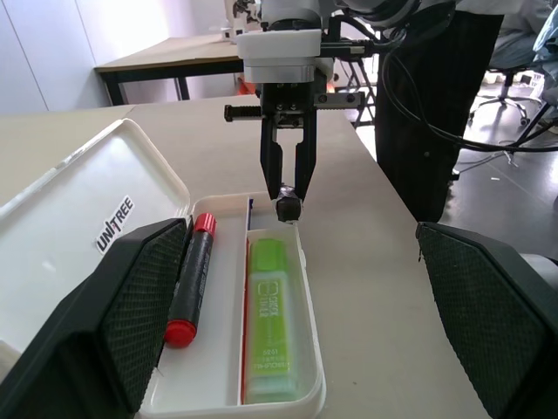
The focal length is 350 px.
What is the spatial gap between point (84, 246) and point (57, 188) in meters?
0.032

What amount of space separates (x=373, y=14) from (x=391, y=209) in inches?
6.69

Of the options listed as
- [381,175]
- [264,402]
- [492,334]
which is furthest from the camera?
[381,175]

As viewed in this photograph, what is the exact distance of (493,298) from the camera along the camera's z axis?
6.7 cm

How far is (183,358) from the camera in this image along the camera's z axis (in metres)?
0.171

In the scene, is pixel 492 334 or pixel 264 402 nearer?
pixel 492 334

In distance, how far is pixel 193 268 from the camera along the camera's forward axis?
0.206 meters

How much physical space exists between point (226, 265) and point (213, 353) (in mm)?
69

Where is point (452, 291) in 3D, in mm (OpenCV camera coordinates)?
(42, 19, 82)

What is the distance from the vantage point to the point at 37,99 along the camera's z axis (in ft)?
2.717

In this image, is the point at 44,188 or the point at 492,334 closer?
the point at 492,334

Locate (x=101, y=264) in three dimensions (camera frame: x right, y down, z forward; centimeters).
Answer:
(-3.5, 1.0, 6.7)

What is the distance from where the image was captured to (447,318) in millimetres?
84

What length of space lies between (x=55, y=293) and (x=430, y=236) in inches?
5.71

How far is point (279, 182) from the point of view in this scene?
0.267 meters

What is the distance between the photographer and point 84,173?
0.188 metres

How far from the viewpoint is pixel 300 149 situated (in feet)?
0.824

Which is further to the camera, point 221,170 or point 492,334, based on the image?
point 221,170

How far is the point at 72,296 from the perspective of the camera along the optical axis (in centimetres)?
6.1

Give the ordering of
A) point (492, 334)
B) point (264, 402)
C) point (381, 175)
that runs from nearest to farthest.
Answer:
1. point (492, 334)
2. point (264, 402)
3. point (381, 175)

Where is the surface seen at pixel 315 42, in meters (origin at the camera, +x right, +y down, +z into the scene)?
(0.021, -0.101, 0.201)

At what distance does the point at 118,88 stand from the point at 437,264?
1.275 metres

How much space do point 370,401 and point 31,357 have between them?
0.134 m
